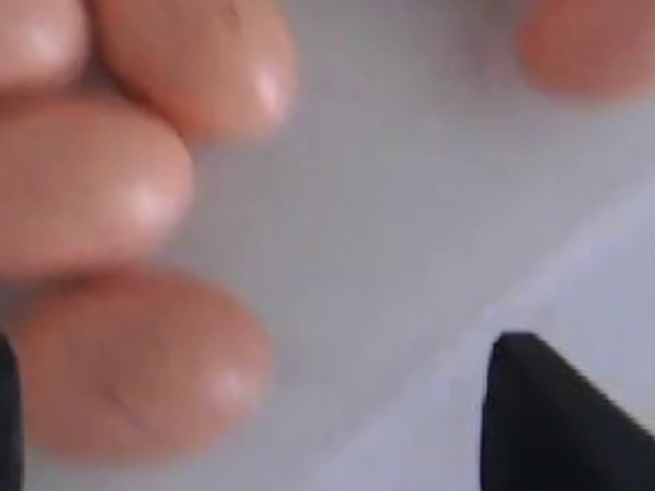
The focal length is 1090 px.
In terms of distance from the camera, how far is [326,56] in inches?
11.06

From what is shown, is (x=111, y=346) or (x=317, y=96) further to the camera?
(x=317, y=96)

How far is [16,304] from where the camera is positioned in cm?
21.8

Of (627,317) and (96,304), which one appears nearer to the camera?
(96,304)

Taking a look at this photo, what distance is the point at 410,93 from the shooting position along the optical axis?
0.291m

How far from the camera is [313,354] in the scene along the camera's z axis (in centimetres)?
27.2

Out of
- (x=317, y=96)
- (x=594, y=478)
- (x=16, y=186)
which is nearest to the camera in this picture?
(x=594, y=478)

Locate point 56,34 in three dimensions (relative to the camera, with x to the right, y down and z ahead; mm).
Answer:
(-53, -41, 209)

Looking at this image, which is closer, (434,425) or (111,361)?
(111,361)

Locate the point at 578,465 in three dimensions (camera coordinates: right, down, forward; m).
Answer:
(0.022, 0.019, 0.099)

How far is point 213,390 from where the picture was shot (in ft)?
0.704

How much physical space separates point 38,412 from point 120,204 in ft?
0.136

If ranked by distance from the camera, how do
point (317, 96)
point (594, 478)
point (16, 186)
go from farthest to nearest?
point (317, 96), point (16, 186), point (594, 478)

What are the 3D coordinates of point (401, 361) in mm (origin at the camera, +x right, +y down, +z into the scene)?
(19, 29, 282)

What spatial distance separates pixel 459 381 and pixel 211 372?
0.095 meters

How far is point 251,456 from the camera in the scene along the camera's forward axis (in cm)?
26.4

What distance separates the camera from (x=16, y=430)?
0.385 ft

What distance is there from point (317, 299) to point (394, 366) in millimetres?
27

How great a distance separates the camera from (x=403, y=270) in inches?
11.22

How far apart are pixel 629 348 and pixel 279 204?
0.111 meters

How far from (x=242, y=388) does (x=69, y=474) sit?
0.051 metres

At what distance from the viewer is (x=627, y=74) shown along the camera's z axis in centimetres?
27.5

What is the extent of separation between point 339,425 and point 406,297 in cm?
3.7
